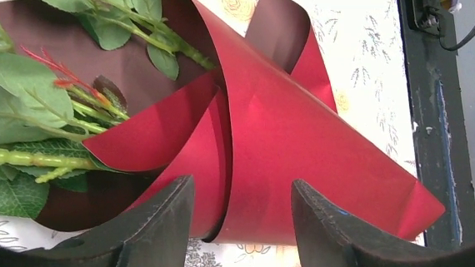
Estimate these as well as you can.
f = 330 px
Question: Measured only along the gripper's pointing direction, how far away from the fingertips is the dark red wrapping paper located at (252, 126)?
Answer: 1.5 inches

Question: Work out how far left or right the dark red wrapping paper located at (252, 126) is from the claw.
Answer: right by 0.2 inches

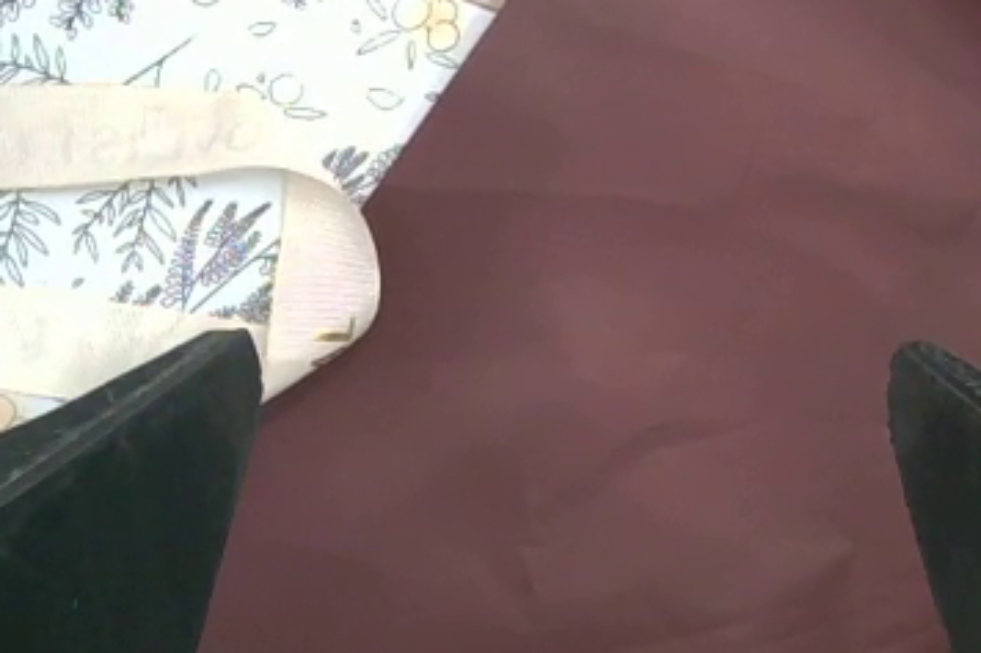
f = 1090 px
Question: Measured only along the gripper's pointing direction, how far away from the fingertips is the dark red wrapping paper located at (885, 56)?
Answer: 5.7 inches

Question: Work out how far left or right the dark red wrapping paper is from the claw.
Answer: right by 3.3 inches

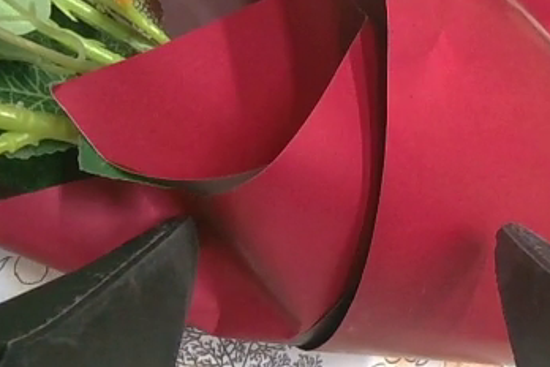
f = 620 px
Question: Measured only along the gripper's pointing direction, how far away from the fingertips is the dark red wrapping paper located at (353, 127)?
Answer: 0.4 inches

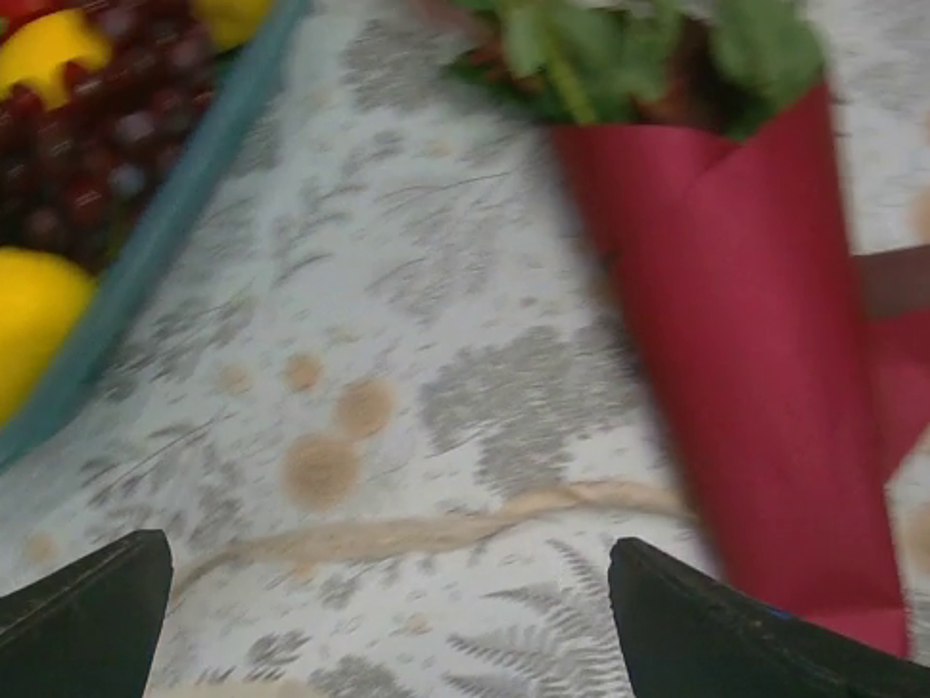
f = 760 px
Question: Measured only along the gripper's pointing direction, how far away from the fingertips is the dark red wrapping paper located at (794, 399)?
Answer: 6.3 inches

